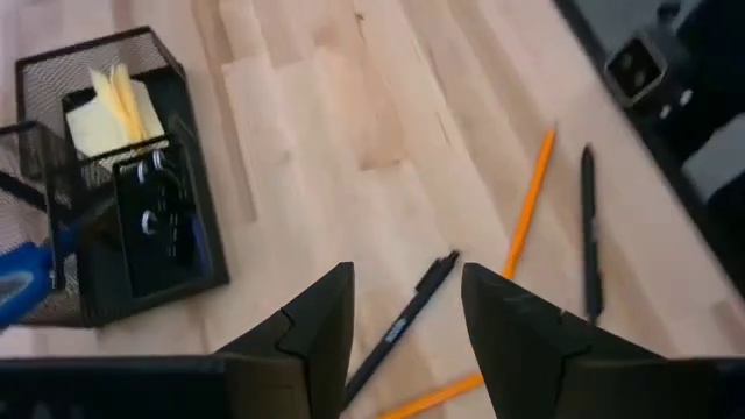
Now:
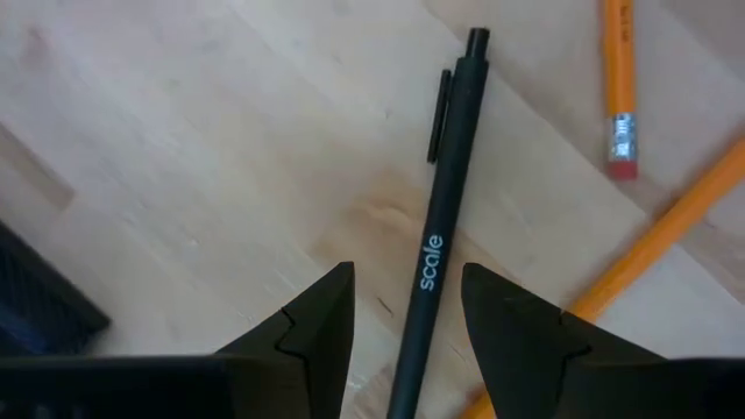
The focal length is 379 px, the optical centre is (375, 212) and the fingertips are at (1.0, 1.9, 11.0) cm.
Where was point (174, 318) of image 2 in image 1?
[264, 294]
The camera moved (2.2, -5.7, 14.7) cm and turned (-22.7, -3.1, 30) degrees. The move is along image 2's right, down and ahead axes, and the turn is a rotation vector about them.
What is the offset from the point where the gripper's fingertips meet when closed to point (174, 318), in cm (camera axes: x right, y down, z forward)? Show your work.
Match in image 1: (264, 294)
Lens distortion: small
Corrected for the turn = (264, 294) rotated by (22.7, 3.1, -30) degrees = (304, 186)
Disparity in y = 186 - 318 = -132 px
Pixels from centre = 186 - 212 = -26 px
Depth = (focal length * move down - pixels from centre * move ahead) / disparity = (379 * (-5.7) - (-26) * 14.7) / (-132) = (-2160.3 - (-382.2)) / (-132) = -1778.1 / (-132) = 13.5 cm
Right of the camera = (x - centre x) * depth / focal length = (174 - 375) * 13.5 / 379 = -7.2 cm
Down from the camera = (y - centre y) * depth / focal length = (318 - 212) * 13.5 / 379 = 3.8 cm
From the fingertips = (right, down, depth) - fingertips = (-7.2, 3.8, 13.5) - (1.0, 1.9, 11.0) = (-8.2, 1.9, 2.5) cm
Between the fingers? no
